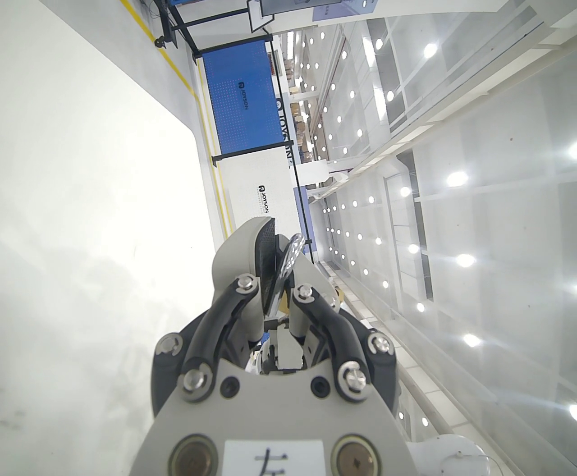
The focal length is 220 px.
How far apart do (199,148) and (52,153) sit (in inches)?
113.87

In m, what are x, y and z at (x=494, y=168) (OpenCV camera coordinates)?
(3.561, -1.163, 3.350)

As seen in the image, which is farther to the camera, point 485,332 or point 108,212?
point 485,332

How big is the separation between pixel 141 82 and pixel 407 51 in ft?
17.134

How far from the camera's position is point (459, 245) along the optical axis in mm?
4181

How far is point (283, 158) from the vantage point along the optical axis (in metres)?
3.139

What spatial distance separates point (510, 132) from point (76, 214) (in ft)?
16.286

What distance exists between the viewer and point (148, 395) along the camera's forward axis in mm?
293

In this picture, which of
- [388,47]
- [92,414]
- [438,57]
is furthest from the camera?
[388,47]

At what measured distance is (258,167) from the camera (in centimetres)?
316.2

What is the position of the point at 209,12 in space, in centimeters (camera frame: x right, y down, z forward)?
(-85.6, -270.4, 238.1)

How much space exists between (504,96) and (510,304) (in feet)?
11.197

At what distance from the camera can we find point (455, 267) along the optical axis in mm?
4328

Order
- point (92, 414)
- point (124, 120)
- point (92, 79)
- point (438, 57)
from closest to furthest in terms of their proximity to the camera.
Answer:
point (92, 414)
point (92, 79)
point (124, 120)
point (438, 57)

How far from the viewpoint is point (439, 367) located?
4993 mm

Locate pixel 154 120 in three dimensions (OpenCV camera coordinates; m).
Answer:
(-0.252, -0.237, 0.417)

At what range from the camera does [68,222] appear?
0.711 ft

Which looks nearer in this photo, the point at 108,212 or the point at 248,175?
the point at 108,212

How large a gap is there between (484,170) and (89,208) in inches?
200.68

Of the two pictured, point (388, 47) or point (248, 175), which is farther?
point (388, 47)

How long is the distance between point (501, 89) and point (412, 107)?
1.681 metres

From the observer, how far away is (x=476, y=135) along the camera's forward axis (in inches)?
138.40

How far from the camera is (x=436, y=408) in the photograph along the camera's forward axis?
4.407 m
